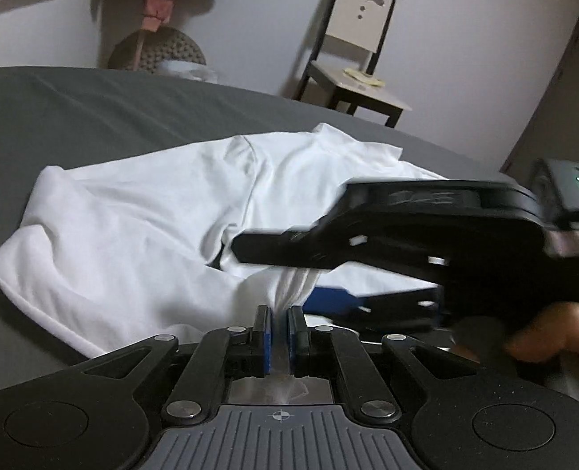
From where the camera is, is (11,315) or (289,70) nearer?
(11,315)

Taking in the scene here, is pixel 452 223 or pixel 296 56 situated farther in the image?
pixel 296 56

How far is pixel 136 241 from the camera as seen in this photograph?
8.32 inches

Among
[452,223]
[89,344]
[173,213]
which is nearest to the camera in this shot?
[452,223]

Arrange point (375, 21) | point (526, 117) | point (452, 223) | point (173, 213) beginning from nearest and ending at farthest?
1. point (452, 223)
2. point (173, 213)
3. point (375, 21)
4. point (526, 117)

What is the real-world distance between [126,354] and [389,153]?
0.52 m

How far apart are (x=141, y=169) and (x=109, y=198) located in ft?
0.17

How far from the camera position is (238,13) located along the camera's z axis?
133.4cm

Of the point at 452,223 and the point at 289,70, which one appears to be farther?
the point at 289,70

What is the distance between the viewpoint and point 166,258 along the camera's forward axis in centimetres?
21.0

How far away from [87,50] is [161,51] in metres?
0.36

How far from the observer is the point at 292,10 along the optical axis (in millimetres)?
1387

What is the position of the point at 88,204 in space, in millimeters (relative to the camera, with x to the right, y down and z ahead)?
(-144, -22, 209)

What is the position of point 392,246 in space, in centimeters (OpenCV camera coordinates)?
(4.0, 0.4, 12.4)

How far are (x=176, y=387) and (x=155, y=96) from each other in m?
0.46

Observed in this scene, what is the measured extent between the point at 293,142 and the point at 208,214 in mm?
209

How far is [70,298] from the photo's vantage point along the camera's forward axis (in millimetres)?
154

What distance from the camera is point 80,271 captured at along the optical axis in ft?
0.57

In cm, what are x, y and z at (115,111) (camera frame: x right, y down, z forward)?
(-22.1, -15.9, 36.6)

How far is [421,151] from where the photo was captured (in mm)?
670

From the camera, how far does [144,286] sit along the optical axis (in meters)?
0.19

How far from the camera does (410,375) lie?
0.07 m

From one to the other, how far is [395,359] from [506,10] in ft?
8.58
